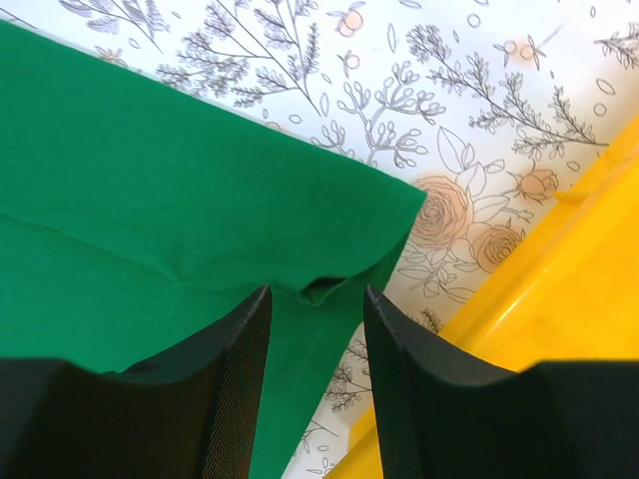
[request] Depth estimate for the spot at (337, 275), please. Answer in centimetres. Just the number.
[reply] 20.7
[request] Please give distance of the spot at (511, 252) from the spot at (271, 391). Answer in centimetres. Just the number.
[reply] 15.3
[request] Estimate depth: the spot at (271, 391). Answer in centimetres. Just the number.
[reply] 22.2
[request] is the spot at (247, 91) further away than 30 cm from cam
Reply YES or NO.
[reply] NO
[request] What distance separates the spot at (618, 341) from the spot at (371, 79), in centimetres? Just the number.
[reply] 19.5
[request] Would you say the spot at (556, 15) sits under 45 cm away from the camera? Reply YES or NO.
[reply] YES
